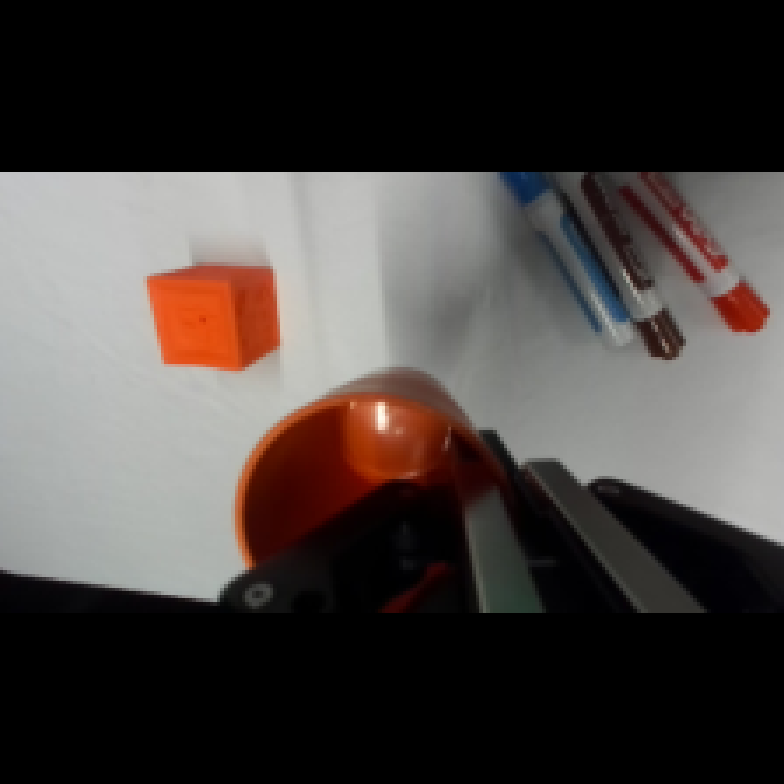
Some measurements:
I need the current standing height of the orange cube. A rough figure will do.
about 52 millimetres

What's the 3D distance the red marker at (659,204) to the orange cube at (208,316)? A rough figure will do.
about 251 millimetres

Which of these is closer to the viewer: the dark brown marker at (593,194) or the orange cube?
the dark brown marker

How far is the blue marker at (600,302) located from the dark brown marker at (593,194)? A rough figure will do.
about 56 millimetres

